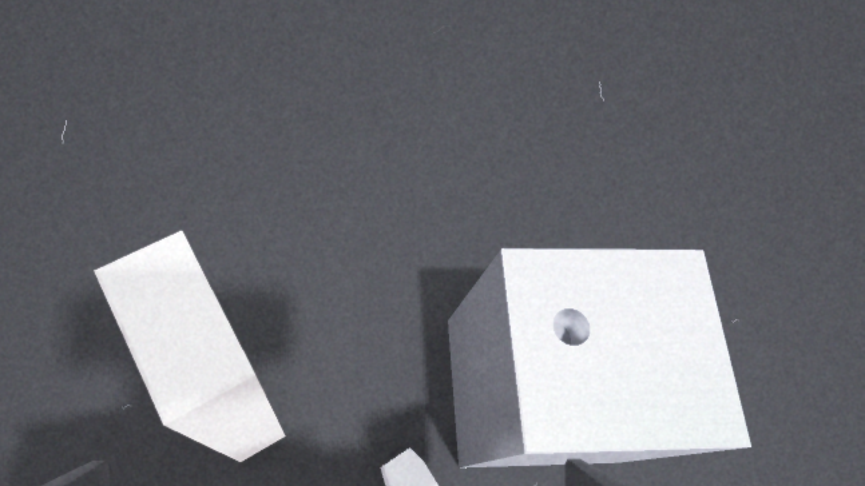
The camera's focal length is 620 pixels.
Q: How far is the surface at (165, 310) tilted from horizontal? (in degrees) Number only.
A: 0
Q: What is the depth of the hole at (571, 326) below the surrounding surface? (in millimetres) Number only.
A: 14
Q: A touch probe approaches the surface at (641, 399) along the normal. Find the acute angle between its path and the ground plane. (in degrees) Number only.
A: 90
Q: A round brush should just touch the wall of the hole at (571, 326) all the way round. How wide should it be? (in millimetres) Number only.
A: 11
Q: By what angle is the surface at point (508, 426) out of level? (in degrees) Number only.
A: 90
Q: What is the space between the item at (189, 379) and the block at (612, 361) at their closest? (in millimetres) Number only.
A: 63
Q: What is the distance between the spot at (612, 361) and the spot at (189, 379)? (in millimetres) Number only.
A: 112
